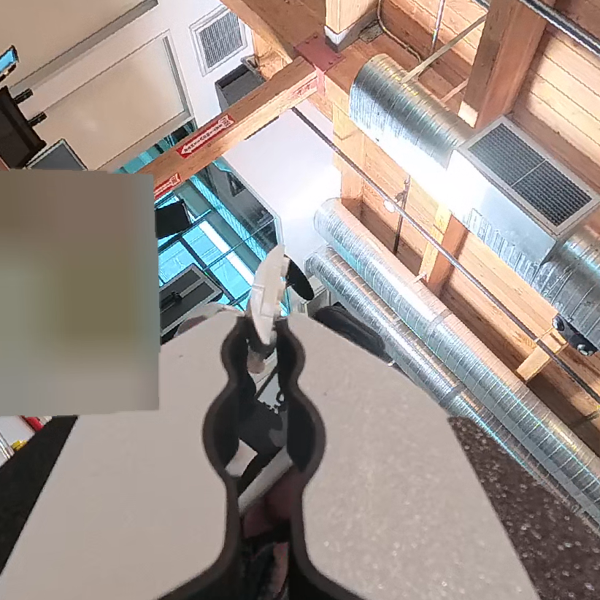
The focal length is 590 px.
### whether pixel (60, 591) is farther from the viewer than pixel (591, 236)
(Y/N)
N.

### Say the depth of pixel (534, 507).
0.079 metres.

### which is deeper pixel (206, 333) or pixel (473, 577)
Pixel (206, 333).

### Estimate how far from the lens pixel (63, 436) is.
0.087 metres.

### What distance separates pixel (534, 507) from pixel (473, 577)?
0.016 metres.

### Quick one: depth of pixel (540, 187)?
3.039 metres.

